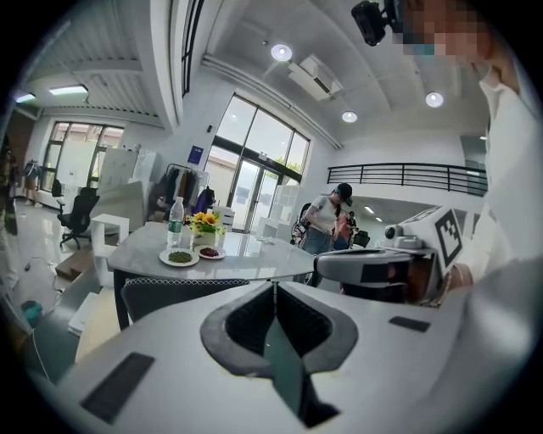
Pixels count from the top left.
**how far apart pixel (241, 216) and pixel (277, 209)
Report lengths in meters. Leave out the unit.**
1.20

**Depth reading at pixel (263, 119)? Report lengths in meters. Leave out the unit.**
3.83

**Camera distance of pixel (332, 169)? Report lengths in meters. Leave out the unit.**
5.28

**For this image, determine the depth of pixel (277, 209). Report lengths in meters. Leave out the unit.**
4.09

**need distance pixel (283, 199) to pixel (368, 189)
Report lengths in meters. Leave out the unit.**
3.06

